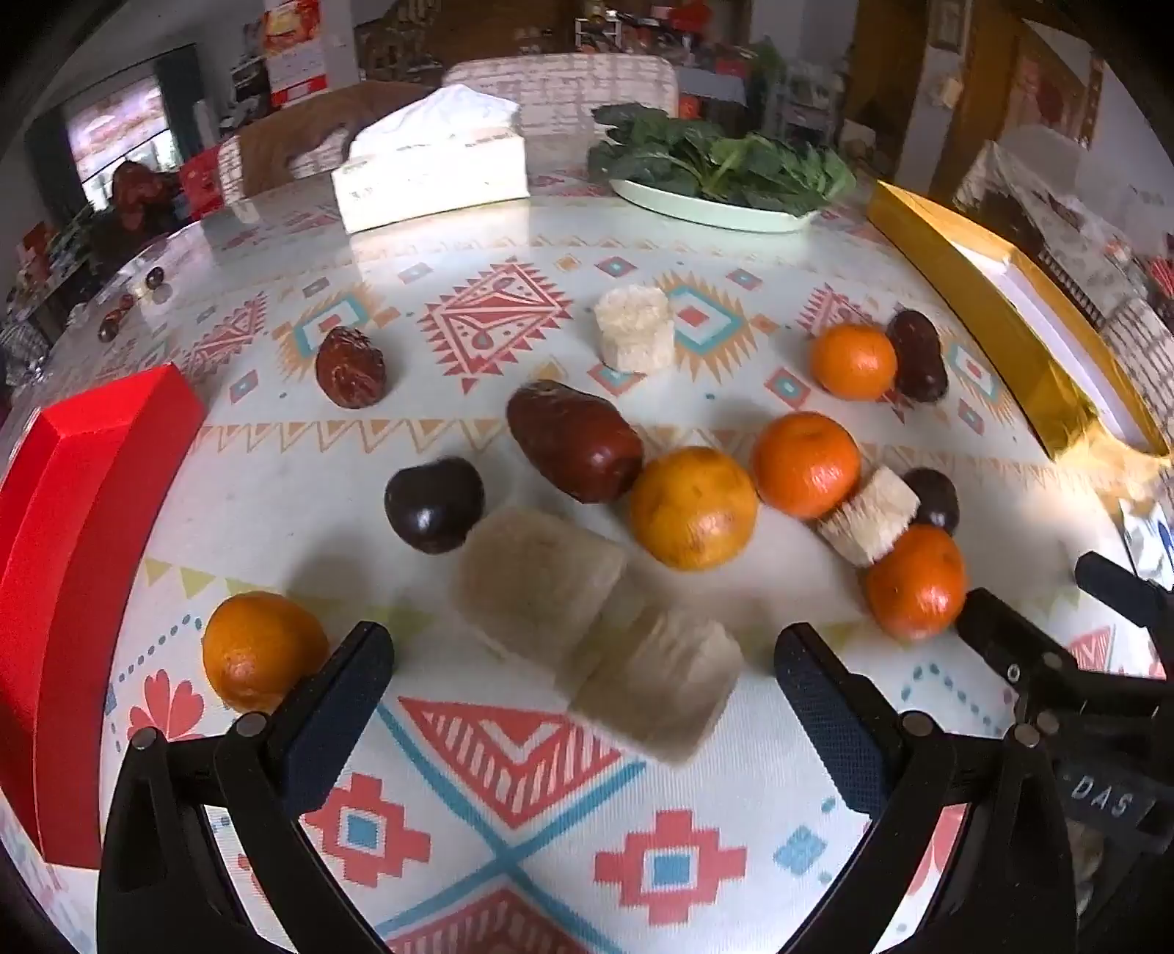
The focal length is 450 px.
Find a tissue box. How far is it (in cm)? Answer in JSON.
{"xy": [434, 173], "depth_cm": 24.5}
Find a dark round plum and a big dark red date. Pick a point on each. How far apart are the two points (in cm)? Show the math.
Dark round plum: pixel (435, 503), depth ≈ 11.4 cm
Big dark red date: pixel (573, 441), depth ≈ 12.2 cm
Difference in the image plane ≈ 4.0 cm
Depth difference = 12.2 - 11.4 = 0.8 cm
Straight-line distance = √(difference in the image plane² + depth difference²) = √(4.0² + 0.8²) = 4.1 cm
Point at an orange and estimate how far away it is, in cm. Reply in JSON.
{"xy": [261, 650], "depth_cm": 8.3}
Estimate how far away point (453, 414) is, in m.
0.161
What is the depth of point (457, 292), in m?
0.209
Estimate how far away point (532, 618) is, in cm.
9.0
